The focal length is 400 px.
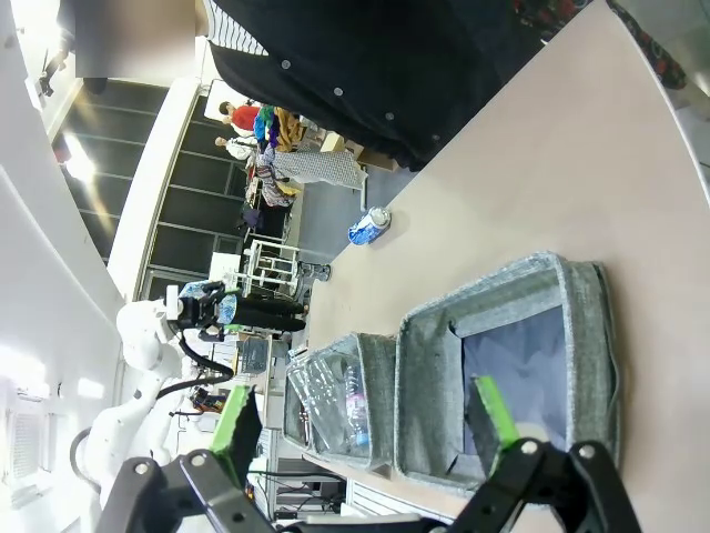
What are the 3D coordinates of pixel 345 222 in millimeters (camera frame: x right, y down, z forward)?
(-100, -481, 3729)

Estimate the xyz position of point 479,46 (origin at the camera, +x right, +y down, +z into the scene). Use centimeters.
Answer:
(20.0, -36.9, 55.6)

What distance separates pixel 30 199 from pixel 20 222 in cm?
20.0

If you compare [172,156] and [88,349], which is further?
[172,156]

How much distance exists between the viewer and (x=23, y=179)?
2.04 metres

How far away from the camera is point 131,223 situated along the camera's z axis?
5.40 meters

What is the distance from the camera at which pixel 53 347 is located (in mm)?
2758

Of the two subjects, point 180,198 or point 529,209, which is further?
point 180,198

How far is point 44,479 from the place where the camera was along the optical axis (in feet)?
7.45

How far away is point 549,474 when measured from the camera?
0.09 metres

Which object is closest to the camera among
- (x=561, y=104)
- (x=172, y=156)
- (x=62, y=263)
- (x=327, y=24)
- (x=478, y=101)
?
(x=561, y=104)

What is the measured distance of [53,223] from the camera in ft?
8.63

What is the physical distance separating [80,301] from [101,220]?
2.33 metres

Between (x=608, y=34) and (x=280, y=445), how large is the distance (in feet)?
8.95

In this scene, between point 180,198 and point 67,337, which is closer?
point 67,337

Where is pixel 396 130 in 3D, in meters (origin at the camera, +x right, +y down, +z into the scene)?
(0.074, -0.264, 0.703)

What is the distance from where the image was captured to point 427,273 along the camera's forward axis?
0.67m

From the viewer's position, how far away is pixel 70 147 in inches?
178.38

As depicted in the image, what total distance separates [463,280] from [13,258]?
115.54 inches

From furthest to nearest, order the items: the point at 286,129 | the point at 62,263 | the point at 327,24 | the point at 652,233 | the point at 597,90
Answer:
the point at 62,263, the point at 286,129, the point at 327,24, the point at 597,90, the point at 652,233

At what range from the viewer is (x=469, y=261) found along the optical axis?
558 millimetres

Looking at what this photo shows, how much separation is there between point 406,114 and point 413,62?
0.10 meters

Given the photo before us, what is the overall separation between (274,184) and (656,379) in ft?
9.59
